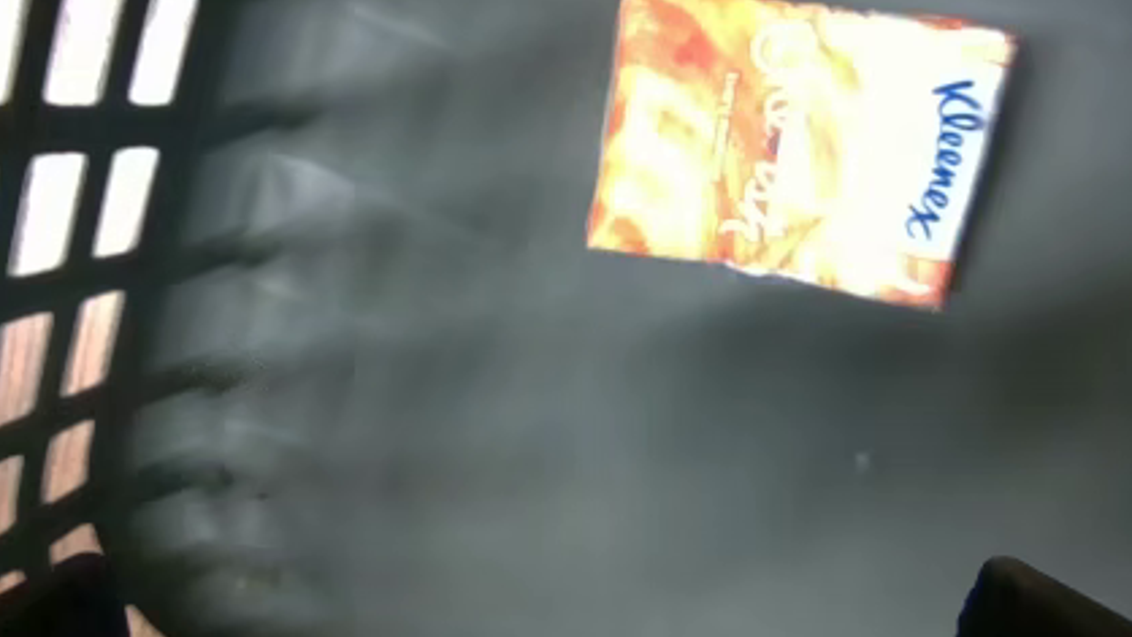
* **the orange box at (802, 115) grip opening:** 6.9 centimeters
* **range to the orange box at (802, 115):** 16.4 centimeters
